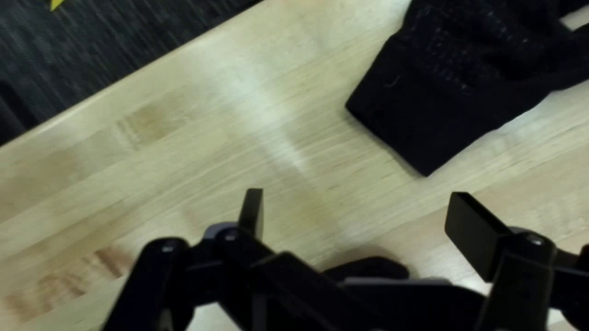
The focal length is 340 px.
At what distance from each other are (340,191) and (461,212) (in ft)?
0.33

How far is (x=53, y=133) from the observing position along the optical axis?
0.827ft

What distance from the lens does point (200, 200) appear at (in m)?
0.25

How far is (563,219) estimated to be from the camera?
228 mm

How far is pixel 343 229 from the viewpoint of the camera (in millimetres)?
241

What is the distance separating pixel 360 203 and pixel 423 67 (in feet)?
0.32

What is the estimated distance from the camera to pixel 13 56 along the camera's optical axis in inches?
46.07

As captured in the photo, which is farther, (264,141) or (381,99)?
(264,141)

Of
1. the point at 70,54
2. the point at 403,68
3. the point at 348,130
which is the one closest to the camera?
the point at 403,68

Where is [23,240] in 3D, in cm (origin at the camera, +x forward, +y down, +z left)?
(26.3, 5.8, 21.1)

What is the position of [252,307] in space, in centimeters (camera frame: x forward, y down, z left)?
(9.6, 4.0, 1.2)

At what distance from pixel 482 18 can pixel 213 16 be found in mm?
1049

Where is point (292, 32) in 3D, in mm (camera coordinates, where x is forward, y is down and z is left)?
(230, -91, 2)

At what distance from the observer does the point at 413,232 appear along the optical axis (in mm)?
237

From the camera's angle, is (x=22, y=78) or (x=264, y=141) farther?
(x=22, y=78)

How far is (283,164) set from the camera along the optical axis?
240mm

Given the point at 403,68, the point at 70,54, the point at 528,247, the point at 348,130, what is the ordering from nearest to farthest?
the point at 528,247 < the point at 403,68 < the point at 348,130 < the point at 70,54

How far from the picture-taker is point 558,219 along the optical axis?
22.8 centimetres

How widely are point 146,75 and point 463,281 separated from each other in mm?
268

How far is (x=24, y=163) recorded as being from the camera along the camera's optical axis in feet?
0.84

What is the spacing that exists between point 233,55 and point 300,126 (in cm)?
6.8

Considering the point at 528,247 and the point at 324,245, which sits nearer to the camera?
the point at 528,247

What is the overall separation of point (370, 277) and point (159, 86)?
199mm
